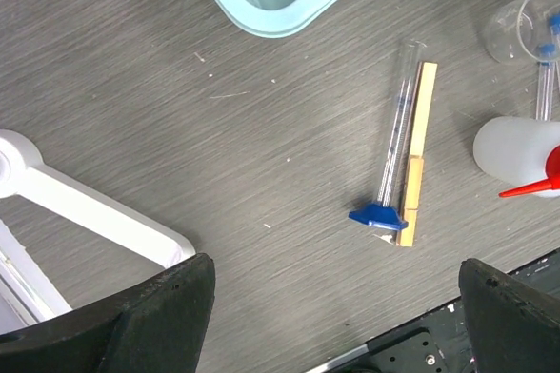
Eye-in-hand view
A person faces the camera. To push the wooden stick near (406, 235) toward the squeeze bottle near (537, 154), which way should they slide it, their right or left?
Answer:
left
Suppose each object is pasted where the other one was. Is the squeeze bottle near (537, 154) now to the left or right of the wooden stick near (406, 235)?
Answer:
left
